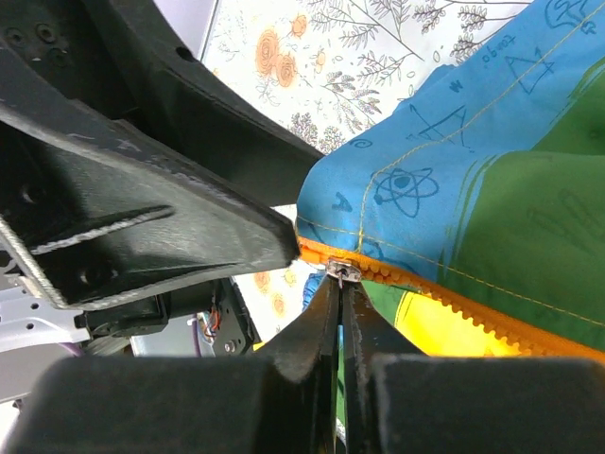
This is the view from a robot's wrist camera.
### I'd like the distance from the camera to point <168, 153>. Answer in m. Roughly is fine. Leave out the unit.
0.12

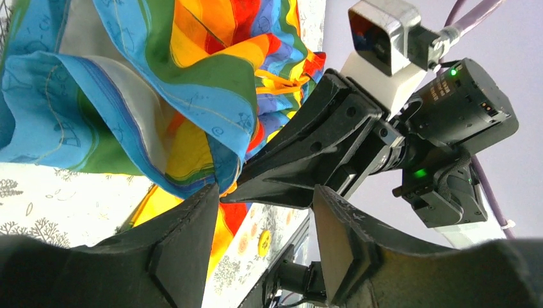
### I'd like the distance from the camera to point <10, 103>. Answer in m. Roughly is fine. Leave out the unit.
0.13

